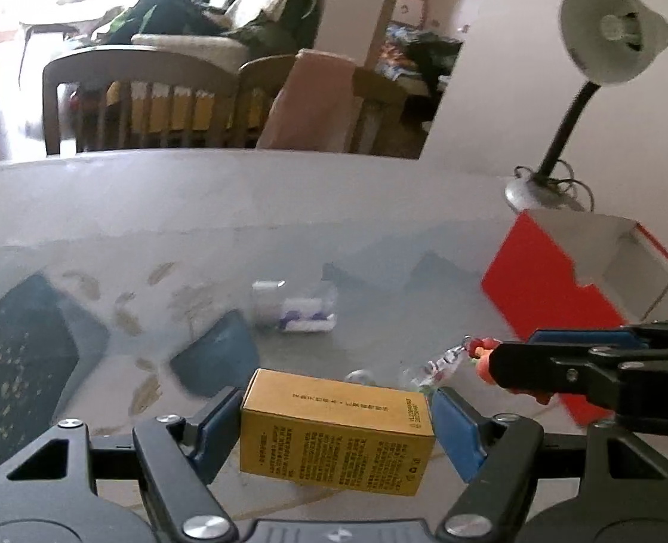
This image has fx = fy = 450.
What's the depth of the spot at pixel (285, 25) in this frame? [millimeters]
1735 millimeters
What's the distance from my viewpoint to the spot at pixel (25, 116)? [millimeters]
2055 millimeters
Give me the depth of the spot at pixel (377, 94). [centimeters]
103.6 centimeters
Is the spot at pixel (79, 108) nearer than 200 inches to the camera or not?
yes
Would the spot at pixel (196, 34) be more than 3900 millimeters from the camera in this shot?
no
